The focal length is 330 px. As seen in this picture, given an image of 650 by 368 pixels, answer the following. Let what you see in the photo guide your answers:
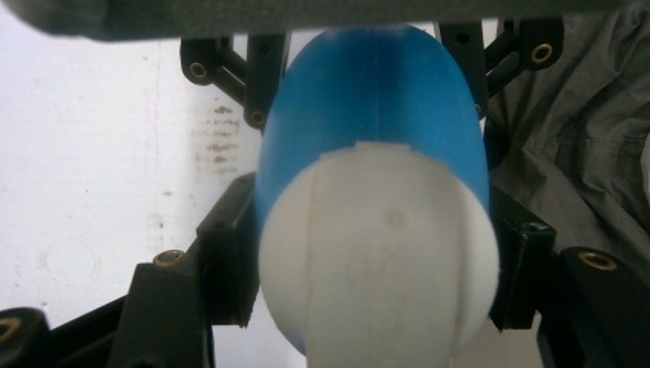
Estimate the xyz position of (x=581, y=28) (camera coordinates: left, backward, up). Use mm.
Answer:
(-287, -370, 175)

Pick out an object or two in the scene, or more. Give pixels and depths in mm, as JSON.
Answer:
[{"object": "white cap", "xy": [376, 253], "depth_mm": 53}]

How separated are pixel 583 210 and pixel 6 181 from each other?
60.6cm

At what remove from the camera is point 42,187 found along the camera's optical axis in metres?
0.316

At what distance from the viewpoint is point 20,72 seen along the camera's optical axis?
1.000ft

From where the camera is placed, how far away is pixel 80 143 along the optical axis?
0.310 meters

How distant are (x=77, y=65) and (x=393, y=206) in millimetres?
362

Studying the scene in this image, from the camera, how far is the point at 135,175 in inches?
12.28

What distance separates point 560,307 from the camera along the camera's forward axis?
69mm

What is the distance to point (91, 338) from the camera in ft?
0.215

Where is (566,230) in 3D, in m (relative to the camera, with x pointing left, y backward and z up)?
(-0.273, -0.374, -0.053)

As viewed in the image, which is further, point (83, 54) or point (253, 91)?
point (83, 54)

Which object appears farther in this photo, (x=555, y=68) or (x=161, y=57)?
(x=555, y=68)

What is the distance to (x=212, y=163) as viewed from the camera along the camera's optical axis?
30.8 cm

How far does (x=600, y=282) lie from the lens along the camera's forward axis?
0.063 meters

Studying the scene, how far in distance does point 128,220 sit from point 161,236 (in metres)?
0.036

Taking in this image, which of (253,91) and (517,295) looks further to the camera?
(253,91)

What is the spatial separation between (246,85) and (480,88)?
2.76 inches
